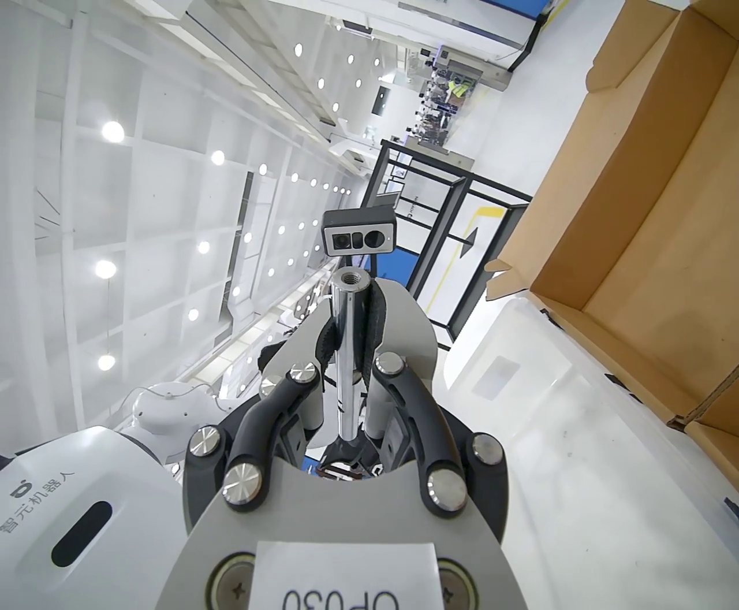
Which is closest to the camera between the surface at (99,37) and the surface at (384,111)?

The surface at (99,37)

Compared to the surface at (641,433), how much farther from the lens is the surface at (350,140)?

Approximately 16.3 feet

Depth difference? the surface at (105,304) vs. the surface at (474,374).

Approximately 8.3 feet

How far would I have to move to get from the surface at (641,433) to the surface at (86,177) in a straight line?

Approximately 11.9 feet

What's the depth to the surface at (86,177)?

Approximately 7.6 feet

